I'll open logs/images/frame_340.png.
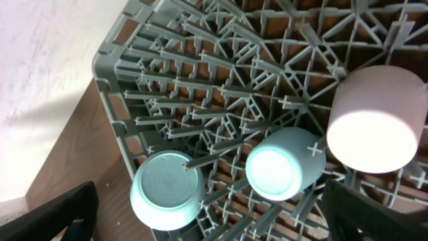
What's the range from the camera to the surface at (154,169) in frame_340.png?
Around 31.9 cm.
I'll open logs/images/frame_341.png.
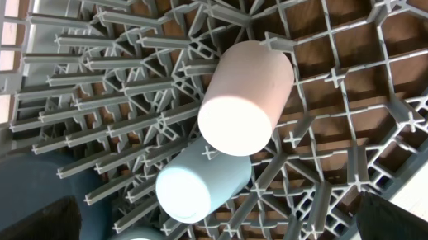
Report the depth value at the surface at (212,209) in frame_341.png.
Around 24.0 cm.
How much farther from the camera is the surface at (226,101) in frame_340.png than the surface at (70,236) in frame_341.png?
26.0 cm.
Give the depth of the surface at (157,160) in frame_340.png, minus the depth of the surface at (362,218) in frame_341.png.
24.0 cm.
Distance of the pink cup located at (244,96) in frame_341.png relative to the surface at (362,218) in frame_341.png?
Around 11.5 cm.
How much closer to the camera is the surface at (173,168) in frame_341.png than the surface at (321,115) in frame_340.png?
3.6 cm.
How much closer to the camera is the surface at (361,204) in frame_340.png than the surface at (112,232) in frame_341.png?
30.2 cm.
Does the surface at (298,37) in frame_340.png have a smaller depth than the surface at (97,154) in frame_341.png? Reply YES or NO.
YES.
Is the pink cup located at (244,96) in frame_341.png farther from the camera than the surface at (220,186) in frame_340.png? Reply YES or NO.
NO.
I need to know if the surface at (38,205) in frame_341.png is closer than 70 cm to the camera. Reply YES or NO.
YES.
